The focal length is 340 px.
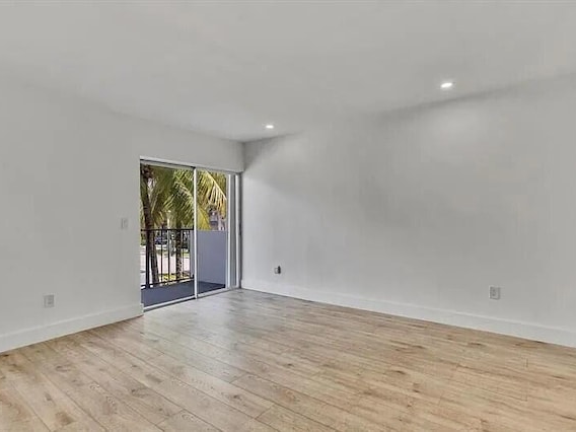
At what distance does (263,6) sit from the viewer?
2073mm

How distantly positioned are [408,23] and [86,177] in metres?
3.52

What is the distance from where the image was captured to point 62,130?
365 cm

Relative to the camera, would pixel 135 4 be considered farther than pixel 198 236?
No

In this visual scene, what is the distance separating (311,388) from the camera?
243 centimetres

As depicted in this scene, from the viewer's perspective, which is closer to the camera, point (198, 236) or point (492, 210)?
point (492, 210)

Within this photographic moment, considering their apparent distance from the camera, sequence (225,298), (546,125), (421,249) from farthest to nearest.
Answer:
(225,298) > (421,249) > (546,125)

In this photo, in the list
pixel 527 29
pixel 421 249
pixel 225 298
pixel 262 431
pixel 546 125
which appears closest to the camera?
pixel 262 431

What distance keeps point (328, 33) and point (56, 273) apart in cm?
347

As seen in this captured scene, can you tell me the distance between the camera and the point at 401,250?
13.5 feet

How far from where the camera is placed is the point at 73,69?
3.00 m

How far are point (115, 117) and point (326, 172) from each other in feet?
9.00

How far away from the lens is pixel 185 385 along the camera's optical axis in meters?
2.50

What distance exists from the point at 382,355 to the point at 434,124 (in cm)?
257

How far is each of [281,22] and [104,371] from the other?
2.91 meters

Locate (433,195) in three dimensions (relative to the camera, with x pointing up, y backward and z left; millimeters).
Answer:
(236, -3881, -1658)

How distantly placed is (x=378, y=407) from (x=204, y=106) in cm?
341

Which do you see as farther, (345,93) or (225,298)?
(225,298)

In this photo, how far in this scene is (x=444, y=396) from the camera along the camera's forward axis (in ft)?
7.61

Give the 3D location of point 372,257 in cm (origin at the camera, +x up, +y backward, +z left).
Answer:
(-52, -437, -108)

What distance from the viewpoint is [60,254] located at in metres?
3.62

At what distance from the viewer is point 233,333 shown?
3.62 meters

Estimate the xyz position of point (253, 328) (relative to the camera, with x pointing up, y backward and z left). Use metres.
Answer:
(-1.23, -3.77, 0.38)
